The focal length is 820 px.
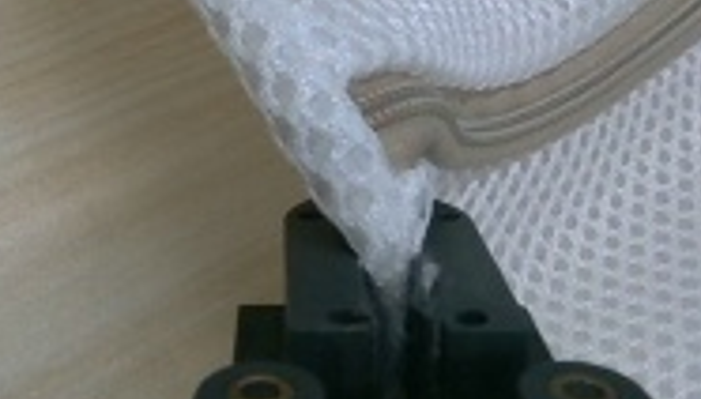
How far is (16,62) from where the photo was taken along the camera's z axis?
0.424 ft

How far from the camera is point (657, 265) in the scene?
0.440 ft

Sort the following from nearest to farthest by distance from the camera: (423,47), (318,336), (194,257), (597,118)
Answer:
(318,336), (423,47), (194,257), (597,118)

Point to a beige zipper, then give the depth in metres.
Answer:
(638, 39), 0.155 metres

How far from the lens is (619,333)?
0.408ft

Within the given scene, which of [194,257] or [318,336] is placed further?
[194,257]

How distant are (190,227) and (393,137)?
0.042m

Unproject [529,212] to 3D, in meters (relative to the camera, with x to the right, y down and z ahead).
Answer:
(0.028, 0.002, 0.132)

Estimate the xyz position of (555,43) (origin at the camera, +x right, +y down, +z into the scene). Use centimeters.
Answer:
(3.3, -2.5, 13.6)

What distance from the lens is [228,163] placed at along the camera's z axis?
0.452ft

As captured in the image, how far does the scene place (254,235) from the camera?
135mm

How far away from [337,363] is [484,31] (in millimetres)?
63

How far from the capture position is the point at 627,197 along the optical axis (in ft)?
0.465

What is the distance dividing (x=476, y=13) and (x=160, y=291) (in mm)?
64

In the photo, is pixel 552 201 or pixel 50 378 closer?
pixel 50 378

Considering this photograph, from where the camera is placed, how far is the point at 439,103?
0.375 feet

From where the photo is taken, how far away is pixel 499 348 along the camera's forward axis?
0.251 feet
